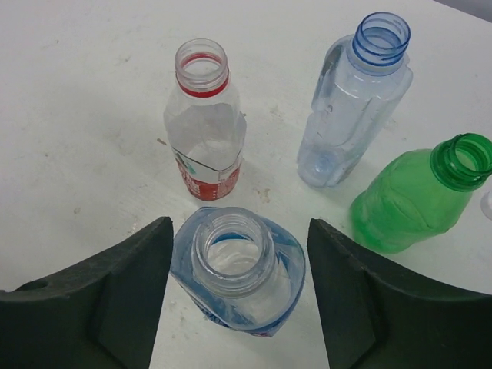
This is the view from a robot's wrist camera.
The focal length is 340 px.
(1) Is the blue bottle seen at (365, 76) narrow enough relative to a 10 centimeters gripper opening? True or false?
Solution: true
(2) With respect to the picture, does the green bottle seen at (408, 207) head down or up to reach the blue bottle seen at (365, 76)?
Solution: up
